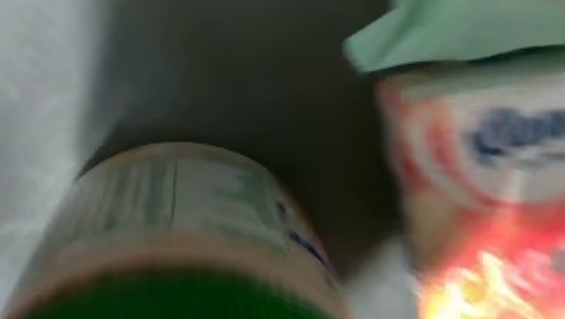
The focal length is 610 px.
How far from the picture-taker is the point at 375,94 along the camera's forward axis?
143 millimetres

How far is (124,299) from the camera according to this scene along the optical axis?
0.247 feet

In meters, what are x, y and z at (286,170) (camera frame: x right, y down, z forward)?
(0.000, 0.003, 0.146)

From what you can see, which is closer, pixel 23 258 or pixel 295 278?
pixel 295 278

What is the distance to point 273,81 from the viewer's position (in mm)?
139

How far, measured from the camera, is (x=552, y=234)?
125 millimetres

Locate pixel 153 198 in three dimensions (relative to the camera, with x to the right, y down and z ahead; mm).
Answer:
(-22, 7, 103)

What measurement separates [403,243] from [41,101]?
0.309ft

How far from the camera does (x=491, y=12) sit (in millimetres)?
111

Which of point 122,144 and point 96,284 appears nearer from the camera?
point 96,284

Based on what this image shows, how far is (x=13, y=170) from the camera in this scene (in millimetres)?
137

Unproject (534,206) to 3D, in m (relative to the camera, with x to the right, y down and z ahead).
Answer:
(0.047, 0.009, 0.122)

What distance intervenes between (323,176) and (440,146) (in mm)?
37

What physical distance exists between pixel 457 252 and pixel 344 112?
0.130 ft

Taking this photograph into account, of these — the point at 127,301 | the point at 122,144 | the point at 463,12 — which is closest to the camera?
the point at 127,301

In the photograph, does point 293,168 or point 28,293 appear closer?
point 28,293

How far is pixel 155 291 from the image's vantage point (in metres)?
0.077

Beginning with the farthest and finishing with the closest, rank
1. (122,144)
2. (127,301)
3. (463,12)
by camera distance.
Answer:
(122,144) → (463,12) → (127,301)

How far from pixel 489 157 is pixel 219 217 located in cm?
5.3

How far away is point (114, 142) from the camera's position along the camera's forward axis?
0.138 meters

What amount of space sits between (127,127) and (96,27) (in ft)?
0.079

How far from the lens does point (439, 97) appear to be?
0.385 feet

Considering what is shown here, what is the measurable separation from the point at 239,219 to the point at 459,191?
4.5cm
